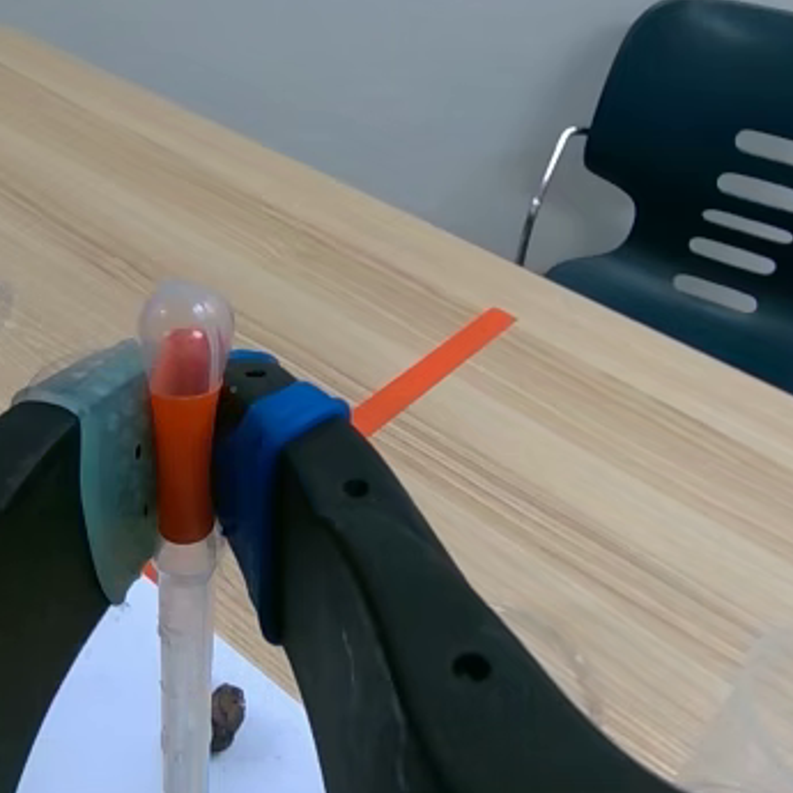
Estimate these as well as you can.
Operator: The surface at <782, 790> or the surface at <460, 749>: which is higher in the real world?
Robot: The surface at <460, 749>.
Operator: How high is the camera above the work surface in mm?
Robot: About 338 mm.
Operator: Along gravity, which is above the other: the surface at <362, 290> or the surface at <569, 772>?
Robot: The surface at <569, 772>.
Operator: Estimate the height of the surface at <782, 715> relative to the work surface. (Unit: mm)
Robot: About 59 mm.
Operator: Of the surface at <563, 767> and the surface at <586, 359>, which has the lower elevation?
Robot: The surface at <586, 359>.
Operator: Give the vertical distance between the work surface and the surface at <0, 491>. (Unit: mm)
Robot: About 272 mm.
